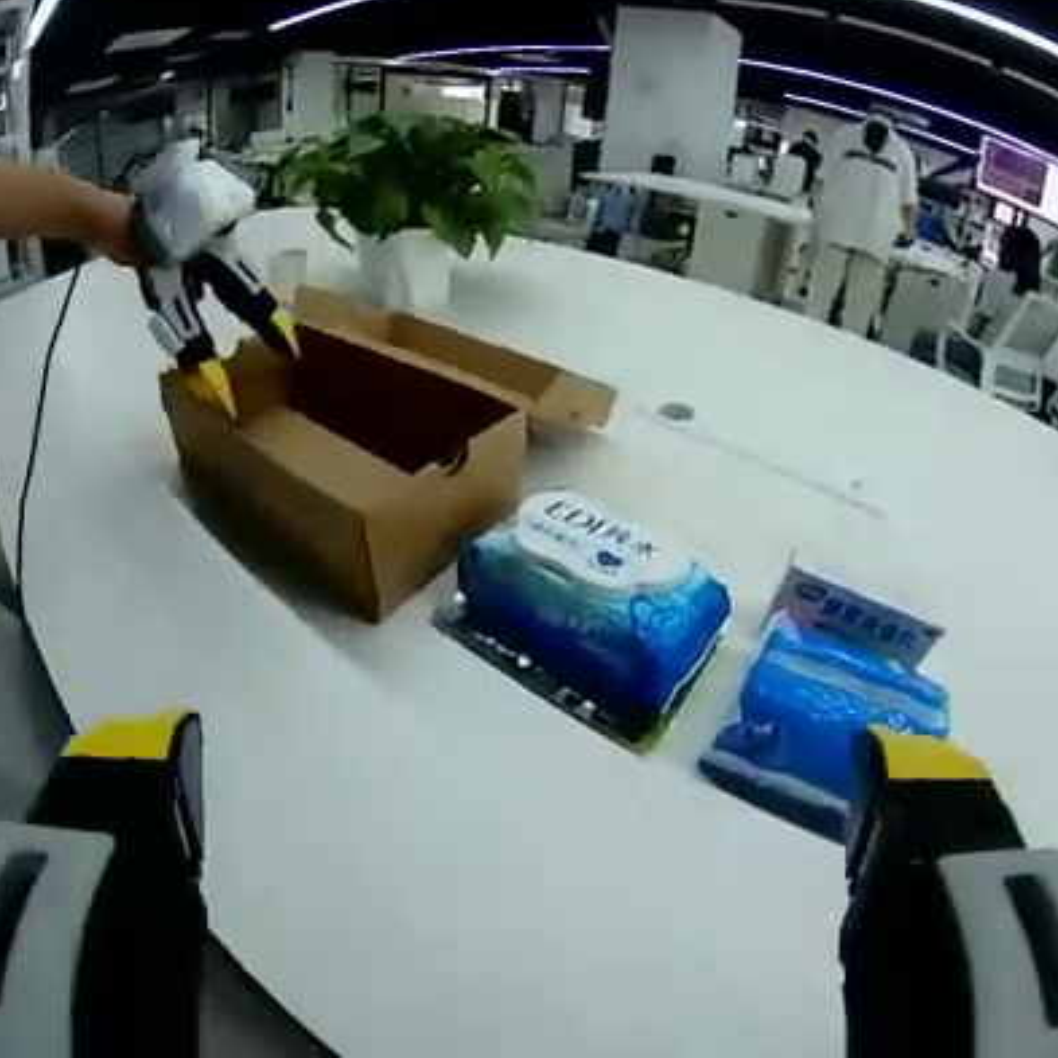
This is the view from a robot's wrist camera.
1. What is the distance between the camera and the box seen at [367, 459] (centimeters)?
approximately 48.4 cm
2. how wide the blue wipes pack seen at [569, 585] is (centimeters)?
approximately 10.0 cm
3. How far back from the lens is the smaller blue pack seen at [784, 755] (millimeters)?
approximately 236 mm
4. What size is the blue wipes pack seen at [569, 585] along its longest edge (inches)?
approximately 5.5 in
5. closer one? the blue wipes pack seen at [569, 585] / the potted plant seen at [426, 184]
the blue wipes pack
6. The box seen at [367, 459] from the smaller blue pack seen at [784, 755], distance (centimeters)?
approximately 39.4 cm
